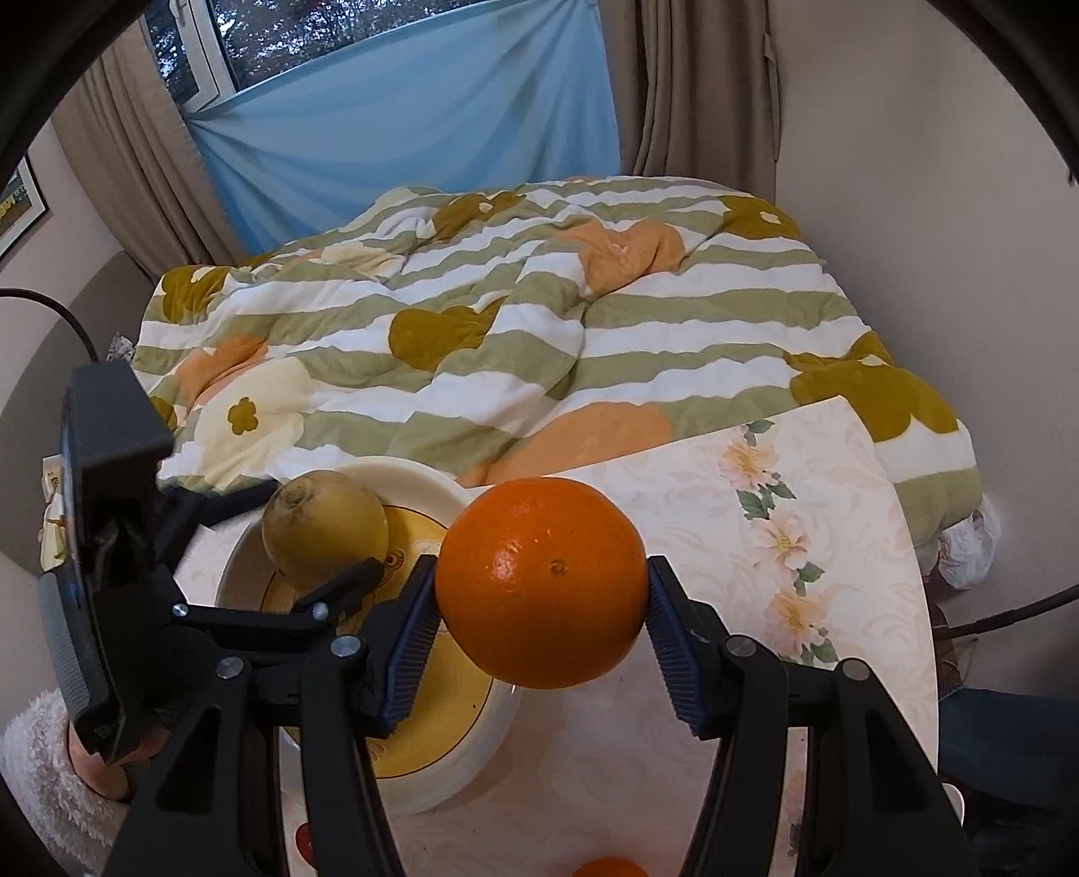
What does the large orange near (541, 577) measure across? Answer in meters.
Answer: Approximately 0.053 m.
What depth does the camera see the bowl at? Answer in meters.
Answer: Looks like 0.173 m.
